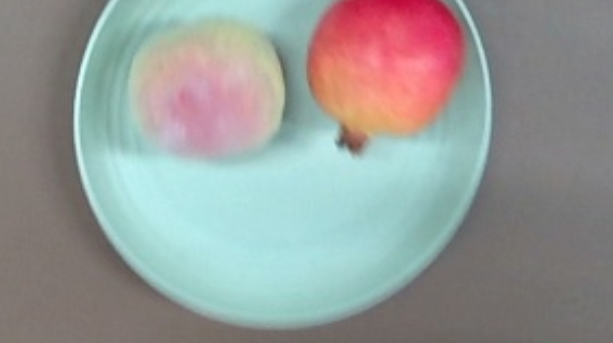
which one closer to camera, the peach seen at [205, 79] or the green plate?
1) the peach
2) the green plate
1) the peach

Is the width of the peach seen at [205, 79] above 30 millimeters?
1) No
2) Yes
2) Yes

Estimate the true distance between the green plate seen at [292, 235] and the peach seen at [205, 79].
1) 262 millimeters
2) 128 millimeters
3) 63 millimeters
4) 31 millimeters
2) 128 millimeters

